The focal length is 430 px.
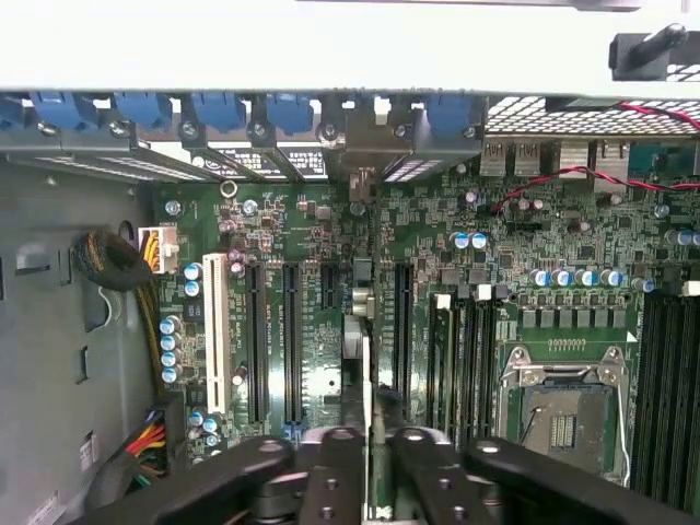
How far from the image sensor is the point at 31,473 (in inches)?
5.97

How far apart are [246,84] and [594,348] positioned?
24.4cm

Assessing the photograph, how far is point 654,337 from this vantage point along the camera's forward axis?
0.806ft

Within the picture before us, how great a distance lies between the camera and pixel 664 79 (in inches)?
3.37

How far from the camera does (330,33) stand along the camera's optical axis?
81 millimetres

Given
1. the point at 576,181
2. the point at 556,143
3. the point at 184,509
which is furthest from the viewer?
the point at 576,181

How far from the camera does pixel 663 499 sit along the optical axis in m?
0.255

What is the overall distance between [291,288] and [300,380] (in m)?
0.053

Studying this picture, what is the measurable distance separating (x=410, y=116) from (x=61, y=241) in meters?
0.141

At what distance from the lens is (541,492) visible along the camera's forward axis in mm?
88

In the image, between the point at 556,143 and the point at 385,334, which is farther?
the point at 385,334

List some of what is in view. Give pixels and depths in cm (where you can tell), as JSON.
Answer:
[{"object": "cpu socket", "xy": [558, 410], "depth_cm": 24.8}, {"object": "gpu", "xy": [363, 362]}]

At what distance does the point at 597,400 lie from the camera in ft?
0.814

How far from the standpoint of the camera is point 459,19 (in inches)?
3.23

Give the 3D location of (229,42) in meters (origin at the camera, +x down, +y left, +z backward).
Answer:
(-0.042, 0.023, -0.080)

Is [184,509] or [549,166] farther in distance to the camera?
[549,166]

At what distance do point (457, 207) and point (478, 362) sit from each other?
0.291 feet

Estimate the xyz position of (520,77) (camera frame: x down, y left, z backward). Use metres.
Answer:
(-0.037, -0.034, -0.084)
